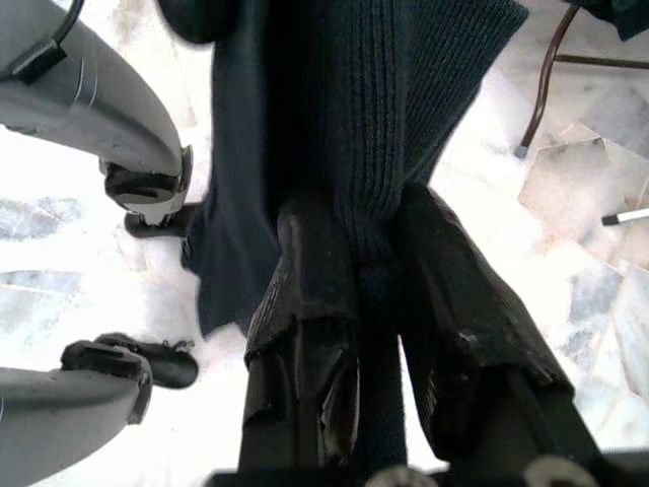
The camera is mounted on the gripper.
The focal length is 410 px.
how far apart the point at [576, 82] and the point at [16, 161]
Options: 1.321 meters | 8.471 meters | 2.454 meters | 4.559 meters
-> 1.321 meters
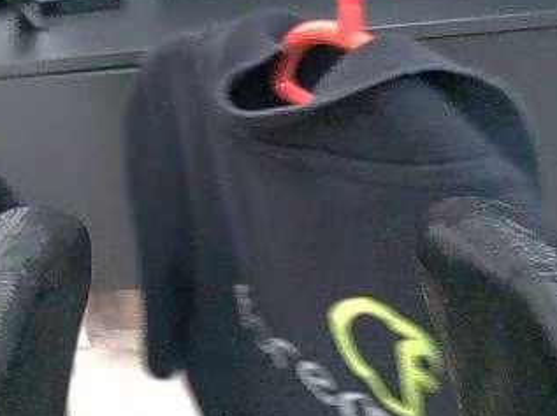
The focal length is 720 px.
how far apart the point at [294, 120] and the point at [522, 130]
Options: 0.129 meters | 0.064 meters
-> 0.064 meters
